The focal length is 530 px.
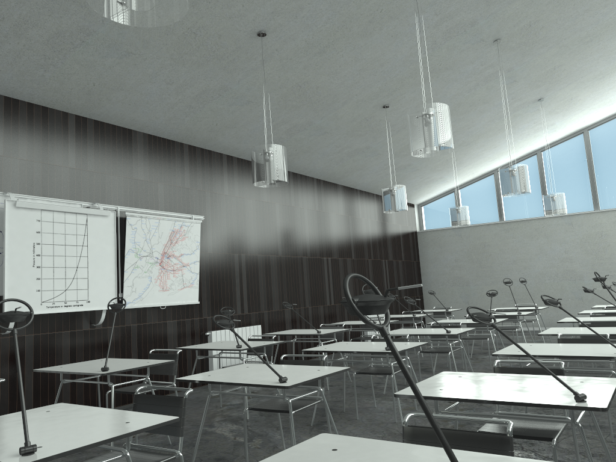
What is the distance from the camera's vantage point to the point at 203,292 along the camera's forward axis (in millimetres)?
7212

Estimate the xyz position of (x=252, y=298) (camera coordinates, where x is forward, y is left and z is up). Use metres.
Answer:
(8.03, 0.84, -1.02)

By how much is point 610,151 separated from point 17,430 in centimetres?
1254

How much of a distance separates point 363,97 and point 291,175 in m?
2.26

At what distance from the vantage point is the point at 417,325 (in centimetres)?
1301

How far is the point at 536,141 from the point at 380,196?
3632 millimetres

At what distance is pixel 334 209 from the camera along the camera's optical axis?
10.4 meters

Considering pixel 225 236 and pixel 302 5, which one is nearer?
pixel 302 5

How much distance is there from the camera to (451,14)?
6341 mm

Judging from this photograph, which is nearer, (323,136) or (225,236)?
(225,236)

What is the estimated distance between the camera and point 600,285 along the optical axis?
1136cm

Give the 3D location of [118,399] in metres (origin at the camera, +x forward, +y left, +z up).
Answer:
(5.96, 2.12, -1.88)

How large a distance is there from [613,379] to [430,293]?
781cm

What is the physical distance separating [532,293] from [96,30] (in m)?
10.6

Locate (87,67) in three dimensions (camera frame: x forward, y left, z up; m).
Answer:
(5.31, 2.19, 1.63)

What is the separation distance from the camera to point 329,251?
10039 mm

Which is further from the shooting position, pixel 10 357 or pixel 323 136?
pixel 323 136

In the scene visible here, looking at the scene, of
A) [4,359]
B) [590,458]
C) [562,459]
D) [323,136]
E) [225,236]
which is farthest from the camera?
[323,136]

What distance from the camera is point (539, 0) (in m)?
6.61

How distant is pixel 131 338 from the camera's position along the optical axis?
618 cm

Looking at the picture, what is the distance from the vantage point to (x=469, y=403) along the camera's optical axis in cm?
519

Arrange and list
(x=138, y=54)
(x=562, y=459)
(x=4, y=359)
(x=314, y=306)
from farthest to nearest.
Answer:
(x=314, y=306) → (x=138, y=54) → (x=4, y=359) → (x=562, y=459)

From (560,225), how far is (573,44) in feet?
16.4
